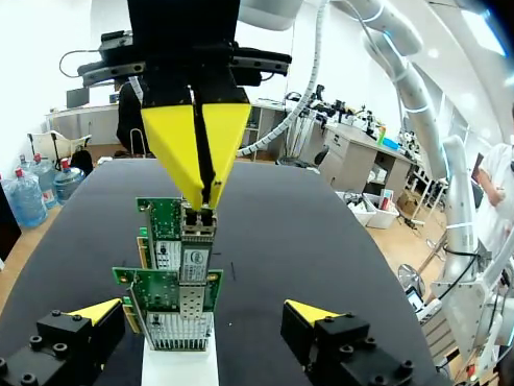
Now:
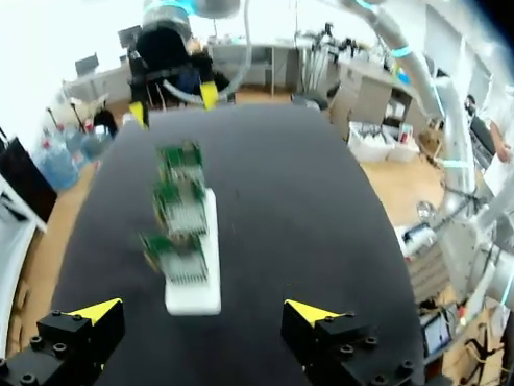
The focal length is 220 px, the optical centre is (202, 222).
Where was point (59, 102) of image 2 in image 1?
[42, 131]
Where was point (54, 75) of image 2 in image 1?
[44, 101]
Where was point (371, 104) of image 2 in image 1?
[355, 170]
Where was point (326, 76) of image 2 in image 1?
[310, 142]
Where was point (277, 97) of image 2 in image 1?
[260, 161]
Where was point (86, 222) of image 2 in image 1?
[28, 288]
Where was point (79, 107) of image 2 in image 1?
[60, 142]
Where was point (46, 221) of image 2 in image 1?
[4, 258]
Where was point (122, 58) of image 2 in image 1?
[112, 98]
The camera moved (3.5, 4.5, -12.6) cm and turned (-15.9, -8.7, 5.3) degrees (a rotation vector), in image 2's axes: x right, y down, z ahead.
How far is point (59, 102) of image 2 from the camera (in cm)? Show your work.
Same point in image 1: (42, 131)
Lens distortion: too large to triangulate
Depth by eye: about 200.9 cm
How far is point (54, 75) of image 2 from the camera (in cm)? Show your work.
Same point in image 1: (44, 101)
Lens distortion: too large to triangulate
Depth by eye: about 178.6 cm
